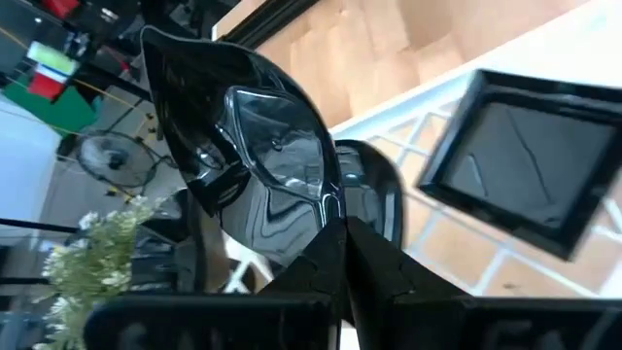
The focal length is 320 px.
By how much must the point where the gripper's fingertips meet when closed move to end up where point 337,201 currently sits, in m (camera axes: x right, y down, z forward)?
(-0.001, -0.010, 0.011)

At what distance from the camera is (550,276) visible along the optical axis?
13.1cm

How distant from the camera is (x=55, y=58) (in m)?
2.003

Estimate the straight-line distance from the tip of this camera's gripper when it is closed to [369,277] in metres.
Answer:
0.037

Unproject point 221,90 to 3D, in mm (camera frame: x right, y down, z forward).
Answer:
(-37, -35, 127)

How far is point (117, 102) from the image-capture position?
3.526 m

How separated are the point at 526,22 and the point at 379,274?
36.0cm

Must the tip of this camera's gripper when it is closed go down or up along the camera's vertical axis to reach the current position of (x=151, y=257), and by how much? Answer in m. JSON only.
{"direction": "down", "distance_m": 0.046}

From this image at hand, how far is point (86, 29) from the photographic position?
200.5cm

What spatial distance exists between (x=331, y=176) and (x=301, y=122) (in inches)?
0.99

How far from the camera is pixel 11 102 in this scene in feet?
11.424

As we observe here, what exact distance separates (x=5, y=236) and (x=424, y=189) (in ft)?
15.698

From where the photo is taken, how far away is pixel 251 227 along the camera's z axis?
13.9cm

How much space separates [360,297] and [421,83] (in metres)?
0.336

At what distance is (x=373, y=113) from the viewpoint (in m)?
0.199

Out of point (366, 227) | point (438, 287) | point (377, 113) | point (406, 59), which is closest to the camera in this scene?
point (438, 287)

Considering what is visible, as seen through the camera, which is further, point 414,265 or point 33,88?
point 33,88

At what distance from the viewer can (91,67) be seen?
2.590 m

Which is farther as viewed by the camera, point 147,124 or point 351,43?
point 147,124

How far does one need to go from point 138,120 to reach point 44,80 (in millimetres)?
1049

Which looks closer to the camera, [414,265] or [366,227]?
[414,265]

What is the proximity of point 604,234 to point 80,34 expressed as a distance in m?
2.724

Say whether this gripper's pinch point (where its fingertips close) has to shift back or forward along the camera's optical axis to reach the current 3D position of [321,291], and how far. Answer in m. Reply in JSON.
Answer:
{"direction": "back", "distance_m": 0.050}

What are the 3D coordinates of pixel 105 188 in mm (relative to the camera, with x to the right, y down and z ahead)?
(-2169, 103, 3249)

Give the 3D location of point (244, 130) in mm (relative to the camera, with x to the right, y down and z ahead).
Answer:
(-29, -20, 131)

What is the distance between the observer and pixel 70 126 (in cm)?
365.9

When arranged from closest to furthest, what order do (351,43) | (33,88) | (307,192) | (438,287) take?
1. (438,287)
2. (307,192)
3. (351,43)
4. (33,88)
